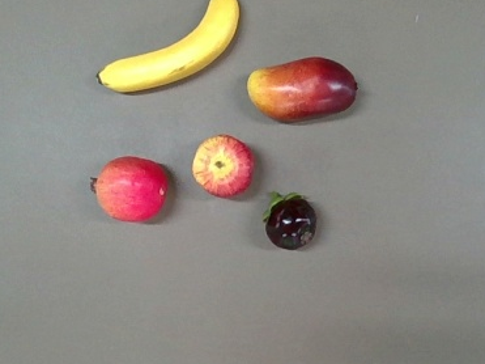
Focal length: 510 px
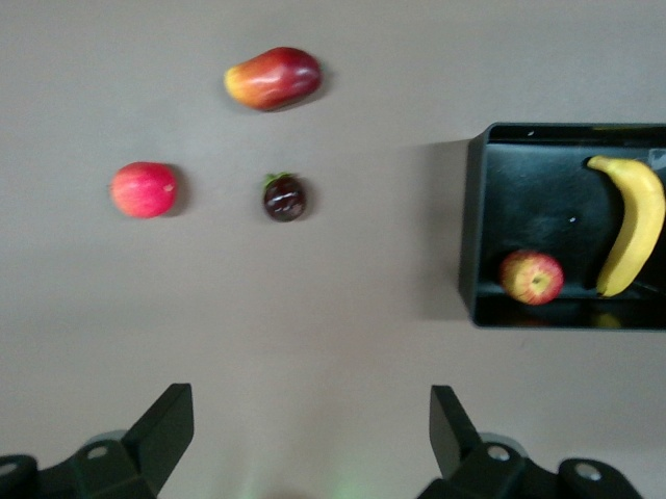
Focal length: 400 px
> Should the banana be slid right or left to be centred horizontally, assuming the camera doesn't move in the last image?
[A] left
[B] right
A
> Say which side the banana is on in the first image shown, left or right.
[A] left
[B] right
A
